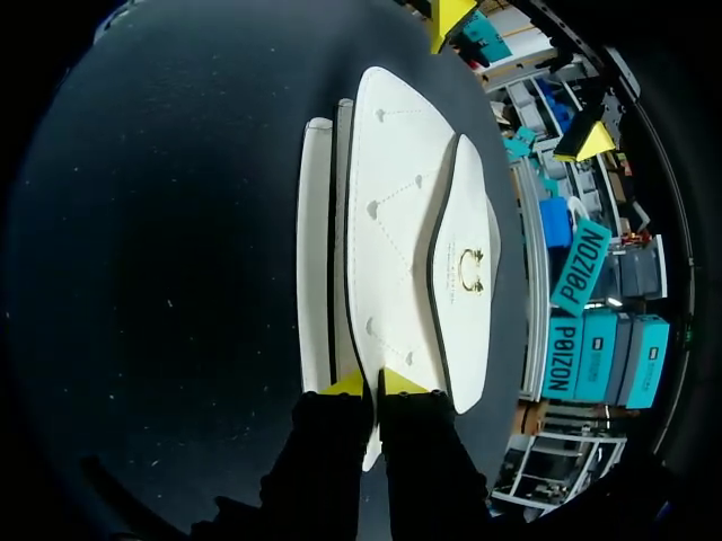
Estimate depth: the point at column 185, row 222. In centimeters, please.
8.4 cm
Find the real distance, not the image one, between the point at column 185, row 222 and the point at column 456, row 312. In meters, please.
0.149 m
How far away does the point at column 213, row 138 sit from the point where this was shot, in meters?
0.089 m
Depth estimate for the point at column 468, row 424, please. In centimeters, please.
24.5 cm
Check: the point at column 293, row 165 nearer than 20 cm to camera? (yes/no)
yes
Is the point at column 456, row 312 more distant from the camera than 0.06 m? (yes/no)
yes
